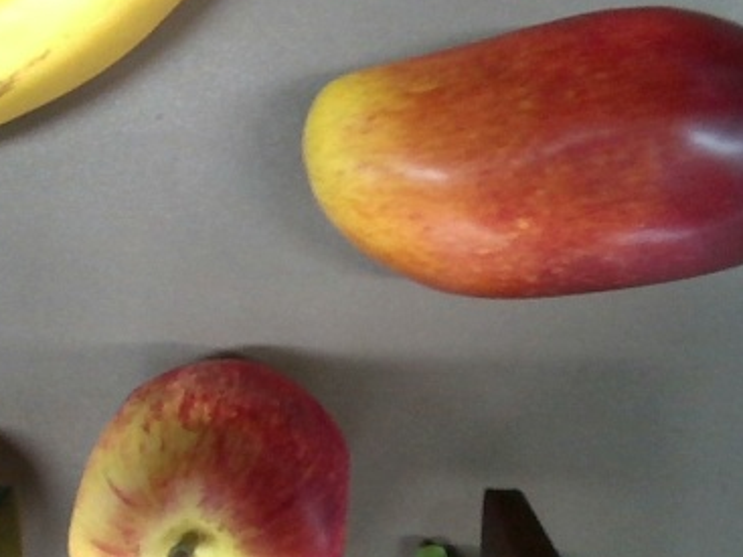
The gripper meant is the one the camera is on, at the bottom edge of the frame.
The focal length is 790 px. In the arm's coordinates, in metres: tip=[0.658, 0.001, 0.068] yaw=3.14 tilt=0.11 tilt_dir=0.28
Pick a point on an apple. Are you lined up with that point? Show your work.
Apple: at (213, 511)
Going straight down, the gripper lands at: (260, 505)
Gap right in the picture ≈ -0.011 m
Gap up in the picture ≈ -0.002 m
Picture right, in the arm's axes = (cos(yaw), sin(yaw)) = (cos(3.14), sin(3.14)) = (-1.000, 0.002)
Picture up, in the arm's axes = (-sin(yaw), cos(yaw)) = (-0.002, -1.000)
Move = gap right · picture right + gap up · picture up = -0.011 · (-1.000, 0.002) + (-0.002) · (-0.002, -1.000) = (0.011, 0.002) m
Goal = tip + move = (0.658, 0.001) + (0.011, 0.002) = (0.669, 0.003) m
Distance to move = √(0.011² + 0.002²) = 0.011 m
Lined up (within 0.02 m)? 0.011 < 0.02, so yes
